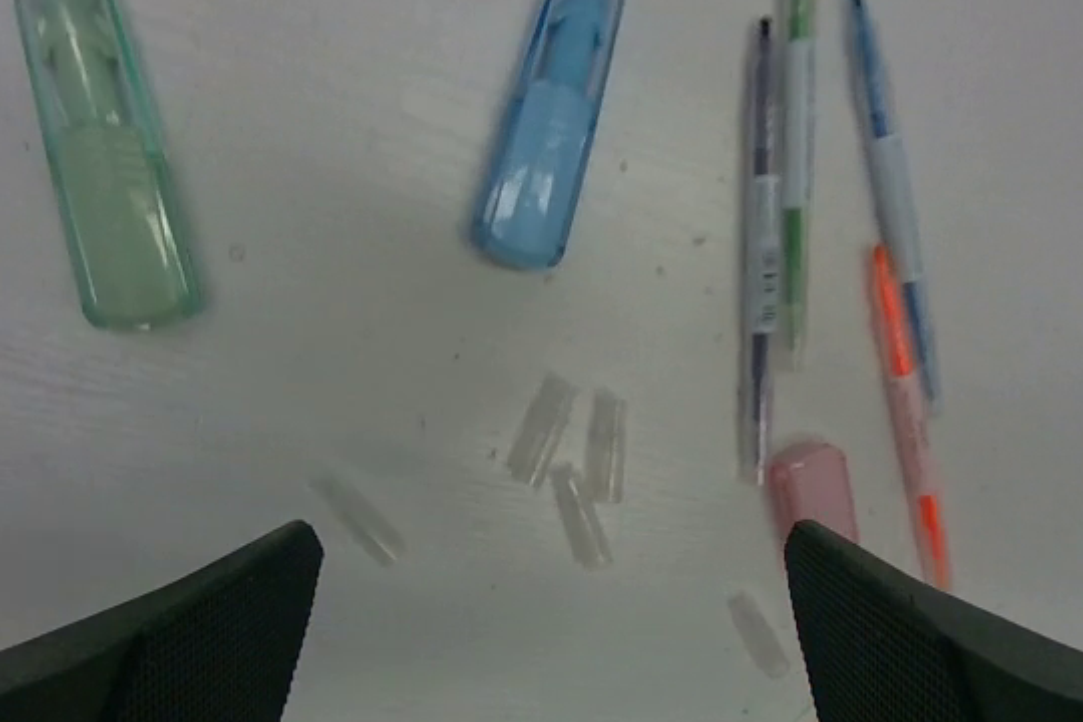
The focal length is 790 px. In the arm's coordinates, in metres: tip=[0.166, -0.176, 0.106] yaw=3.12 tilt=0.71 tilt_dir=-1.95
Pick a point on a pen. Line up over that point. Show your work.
Pen: pixel (889, 325)
Where the gripper would land: (461, 475)
Offset right in the image ≈ 0.148 m
Offset up in the image ≈ 0.045 m
Image right, in the arm's axes = (cos(yaw), sin(yaw)) = (cos(3.12), sin(3.12)) = (-1.000, 0.022)
Image up, in the arm's axes = (-sin(yaw), cos(yaw)) = (-0.022, -1.000)
Move = offset right × image right + offset up × image up = 0.148 × (-1.000, 0.022) + 0.045 × (-0.022, -1.000) = (-0.149, -0.042) m
Goal = tip + move = (0.166, -0.176) + (-0.149, -0.042) = (0.017, -0.218) m
Distance to move = √((-0.149)² + (-0.042)²) = 0.155 m
Lined up to begin with (within 0.02 m)? 0.155 ≥ 0.02, so no
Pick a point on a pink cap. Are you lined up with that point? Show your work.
Pink cap: pixel (809, 488)
Where the gripper would land: (461, 475)
Offset right in the image ≈ 0.119 m
Offset up in the image ≈ -0.010 m
Image right, in the arm's axes = (cos(yaw), sin(yaw)) = (cos(3.12), sin(3.12)) = (-1.000, 0.022)
Image up, in the arm's axes = (-sin(yaw), cos(yaw)) = (-0.022, -1.000)
Move = offset right × image right + offset up × image up = 0.119 × (-1.000, 0.022) + (-0.010) × (-0.022, -1.000) = (-0.119, 0.013) m
Goal = tip + move = (0.166, -0.176) + (-0.119, 0.013) = (0.047, -0.163) m
Distance to move = √((-0.119)² + 0.013²) = 0.120 m
Lined up (within 0.02 m)? 0.120 ≥ 0.02, so no
